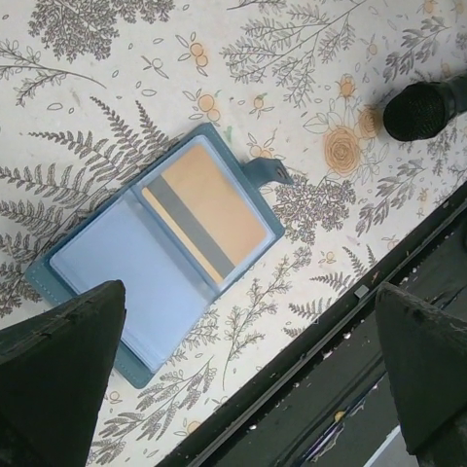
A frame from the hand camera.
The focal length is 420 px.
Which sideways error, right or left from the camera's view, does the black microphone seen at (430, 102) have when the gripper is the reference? right
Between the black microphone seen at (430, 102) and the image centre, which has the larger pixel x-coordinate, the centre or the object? the object
